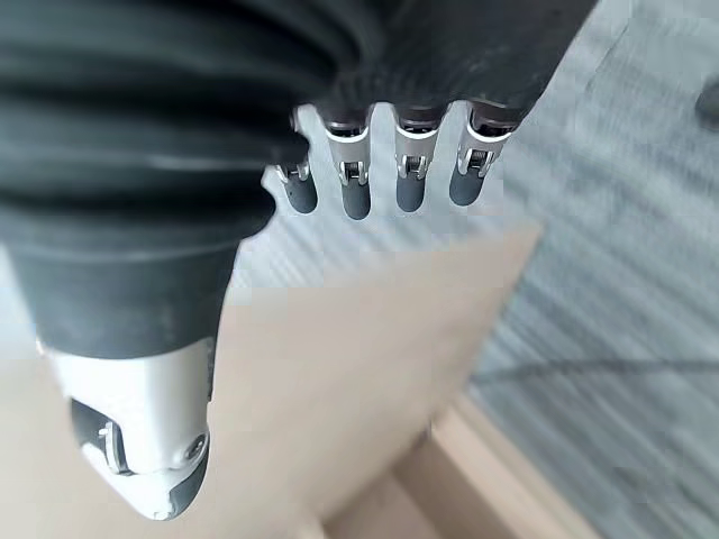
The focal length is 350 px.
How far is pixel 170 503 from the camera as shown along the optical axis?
94 millimetres

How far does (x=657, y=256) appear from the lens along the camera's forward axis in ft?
1.715

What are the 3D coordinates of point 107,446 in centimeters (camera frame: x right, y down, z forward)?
(-4.9, 3.4, 7.6)

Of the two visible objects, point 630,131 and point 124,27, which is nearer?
point 124,27

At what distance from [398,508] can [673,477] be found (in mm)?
551

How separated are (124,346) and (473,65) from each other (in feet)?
0.276

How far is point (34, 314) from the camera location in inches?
2.35

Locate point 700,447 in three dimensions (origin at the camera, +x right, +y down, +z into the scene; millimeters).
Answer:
(561, 249, 537)

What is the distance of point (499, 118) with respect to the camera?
4.56 inches

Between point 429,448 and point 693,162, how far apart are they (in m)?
0.714

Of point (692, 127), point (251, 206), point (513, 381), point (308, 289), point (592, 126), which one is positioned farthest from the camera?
point (513, 381)

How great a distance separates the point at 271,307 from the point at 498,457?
702mm

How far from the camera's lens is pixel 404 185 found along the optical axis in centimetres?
17.9

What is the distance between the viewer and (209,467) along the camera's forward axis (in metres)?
0.273

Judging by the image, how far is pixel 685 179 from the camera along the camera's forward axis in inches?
18.91

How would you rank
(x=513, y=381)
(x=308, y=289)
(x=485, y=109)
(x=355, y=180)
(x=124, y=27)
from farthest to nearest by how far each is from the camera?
(x=513, y=381), (x=308, y=289), (x=355, y=180), (x=485, y=109), (x=124, y=27)

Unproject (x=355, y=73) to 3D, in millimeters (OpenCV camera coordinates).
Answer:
(3, -39, 65)

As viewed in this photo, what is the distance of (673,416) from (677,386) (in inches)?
2.04

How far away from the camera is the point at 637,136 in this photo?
504mm

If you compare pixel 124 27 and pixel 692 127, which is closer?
pixel 124 27

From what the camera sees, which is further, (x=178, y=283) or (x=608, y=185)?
(x=608, y=185)

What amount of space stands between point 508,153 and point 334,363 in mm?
529

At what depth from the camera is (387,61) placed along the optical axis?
0.064 m
